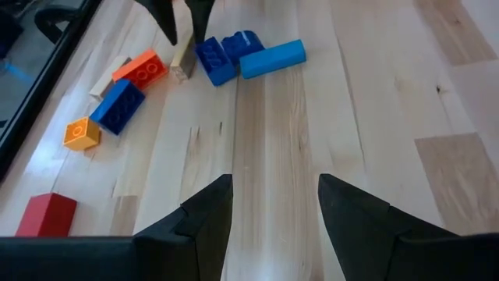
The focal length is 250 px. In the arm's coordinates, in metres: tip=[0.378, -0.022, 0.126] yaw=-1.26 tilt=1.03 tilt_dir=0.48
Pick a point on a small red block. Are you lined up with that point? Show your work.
Small red block: pixel (49, 211)
Where the gripper would land if lowered straight down: (304, 252)
Error right in the picture ≈ -0.243 m
Error up in the picture ≈ 0.045 m
Picture right, in the arm's axes = (cos(yaw), sin(yaw)) = (cos(-1.26), sin(-1.26)) = (0.306, -0.952)
Picture up, in the arm's axes = (-sin(yaw), cos(yaw)) = (0.952, 0.306)
Move = error right × picture right + error up × picture up = -0.243 × (0.306, -0.952) + 0.045 × (0.952, 0.306) = (-0.032, 0.245) m
Target = tip + move = (0.378, -0.022) + (-0.032, 0.245) = (0.346, 0.223) m
Distance to move = √((-0.032)² + 0.245²) = 0.247 m
Lined up (within 0.02 m)? 0.247 ≥ 0.02, so no
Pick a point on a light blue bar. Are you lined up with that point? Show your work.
Light blue bar: pixel (279, 57)
Where the gripper would land if lowered straight down: (304, 252)
Error right in the picture ≈ 0.001 m
Error up in the picture ≈ 0.201 m
Picture right, in the arm's axes = (cos(yaw), sin(yaw)) = (cos(-1.26), sin(-1.26)) = (0.306, -0.952)
Picture up, in the arm's axes = (-sin(yaw), cos(yaw)) = (0.952, 0.306)
Move = error right × picture right + error up × picture up = 0.001 × (0.306, -0.952) + 0.201 × (0.952, 0.306) = (0.192, 0.061) m
Target = tip + move = (0.378, -0.022) + (0.192, 0.061) = (0.570, 0.039) m
Distance to move = √(0.192² + 0.061²) = 0.201 m
Lined up (within 0.02 m)? 0.201 ≥ 0.02, so no
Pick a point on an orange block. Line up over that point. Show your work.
Orange block: pixel (144, 69)
Where the gripper would land if lowered straight down: (304, 252)
Error right in the picture ≈ -0.177 m
Error up in the picture ≈ 0.229 m
Picture right, in the arm's axes = (cos(yaw), sin(yaw)) = (cos(-1.26), sin(-1.26)) = (0.306, -0.952)
Picture up, in the arm's axes = (-sin(yaw), cos(yaw)) = (0.952, 0.306)
Move = error right × picture right + error up × picture up = -0.177 × (0.306, -0.952) + 0.229 × (0.952, 0.306) = (0.164, 0.239) m
Target = tip + move = (0.378, -0.022) + (0.164, 0.239) = (0.542, 0.217) m
Distance to move = √(0.164² + 0.239²) = 0.290 m
Lined up before moving (within 0.02 m)? 0.290 ≥ 0.02, so no
